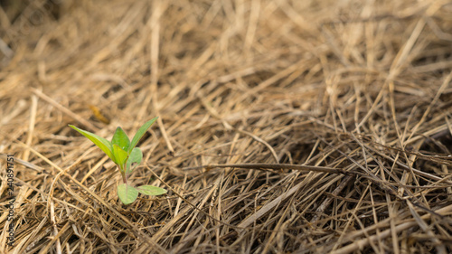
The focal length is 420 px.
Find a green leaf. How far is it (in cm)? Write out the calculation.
Position in the image: (98, 141)
Opposite edges: (69, 125), (114, 156)
Span in pixels = sqrt((114 - 69)^2 + (156 - 125)^2) = 55 px
True span ≈ 3.4 cm
Depth = focal length * true span / span in pixels = 420 * 3.4 / 55 = 26.0 cm
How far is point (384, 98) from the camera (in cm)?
35.4
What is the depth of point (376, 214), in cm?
25.1
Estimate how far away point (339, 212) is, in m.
0.261
